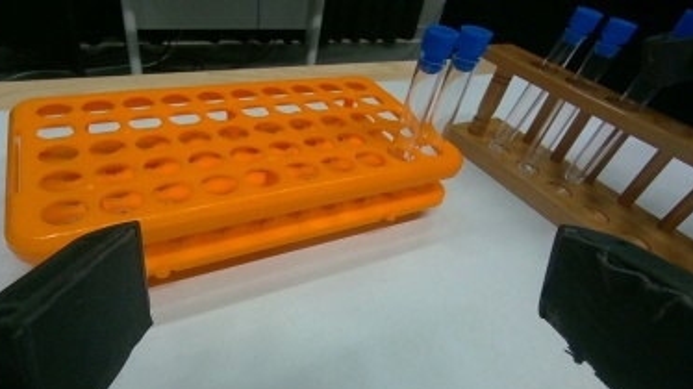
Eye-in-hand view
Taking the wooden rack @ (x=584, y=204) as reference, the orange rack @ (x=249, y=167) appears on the left side in the photo.
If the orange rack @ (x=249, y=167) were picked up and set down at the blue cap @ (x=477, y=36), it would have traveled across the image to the right.
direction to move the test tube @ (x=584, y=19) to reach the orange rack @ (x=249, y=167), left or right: left
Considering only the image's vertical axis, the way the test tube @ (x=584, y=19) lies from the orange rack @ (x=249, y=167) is up.
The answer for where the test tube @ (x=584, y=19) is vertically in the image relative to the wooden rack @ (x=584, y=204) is up.
